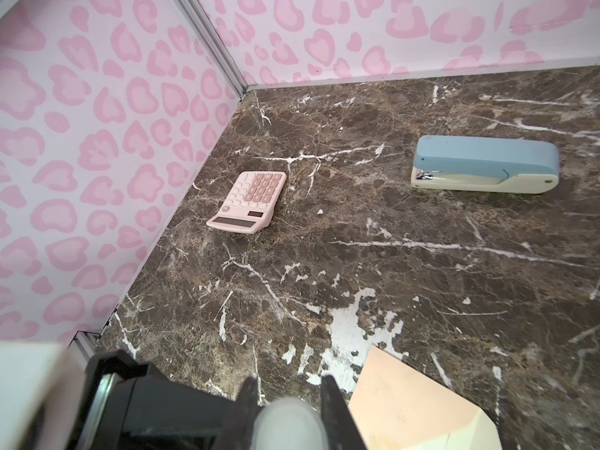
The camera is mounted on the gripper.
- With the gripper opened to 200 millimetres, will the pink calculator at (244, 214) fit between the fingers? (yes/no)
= yes
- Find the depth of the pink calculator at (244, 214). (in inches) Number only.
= 18.5
